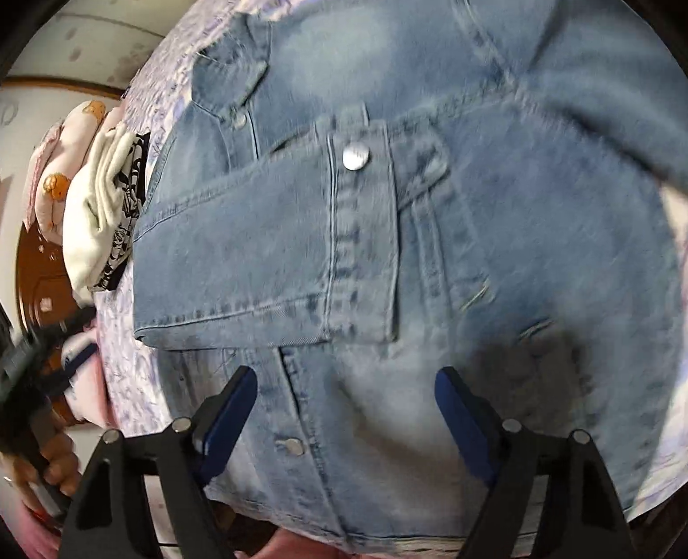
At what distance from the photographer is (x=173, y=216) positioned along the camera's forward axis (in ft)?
1.00

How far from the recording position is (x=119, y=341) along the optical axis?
1.599 ft

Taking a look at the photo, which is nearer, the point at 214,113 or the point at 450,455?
the point at 450,455

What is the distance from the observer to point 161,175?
1.129 ft

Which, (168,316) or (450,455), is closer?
(450,455)

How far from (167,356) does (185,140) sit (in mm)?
309

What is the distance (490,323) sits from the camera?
0.13m

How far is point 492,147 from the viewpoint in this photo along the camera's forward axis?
12.9cm

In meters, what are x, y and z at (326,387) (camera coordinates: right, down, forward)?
(-0.013, 0.075, 0.181)

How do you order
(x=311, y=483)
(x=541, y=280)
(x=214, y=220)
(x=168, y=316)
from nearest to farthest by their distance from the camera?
(x=541, y=280)
(x=311, y=483)
(x=214, y=220)
(x=168, y=316)

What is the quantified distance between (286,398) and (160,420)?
1.248ft

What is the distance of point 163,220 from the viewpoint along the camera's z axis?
323 millimetres

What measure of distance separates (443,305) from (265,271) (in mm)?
138

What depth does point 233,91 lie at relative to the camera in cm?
25.1

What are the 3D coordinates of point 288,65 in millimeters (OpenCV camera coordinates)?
(-57, -220, 211)

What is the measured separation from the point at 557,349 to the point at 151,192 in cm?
54.8

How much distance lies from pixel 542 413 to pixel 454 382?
0.08 m

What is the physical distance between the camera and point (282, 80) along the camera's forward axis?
8.45 inches

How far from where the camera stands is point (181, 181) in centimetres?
30.1

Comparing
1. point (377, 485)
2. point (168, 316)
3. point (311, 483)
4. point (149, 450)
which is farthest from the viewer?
point (168, 316)

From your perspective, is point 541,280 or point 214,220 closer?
point 541,280

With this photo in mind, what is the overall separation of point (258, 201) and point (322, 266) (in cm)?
9.0

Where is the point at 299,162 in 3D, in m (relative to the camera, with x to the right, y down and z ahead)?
(-0.035, -0.092, 0.199)
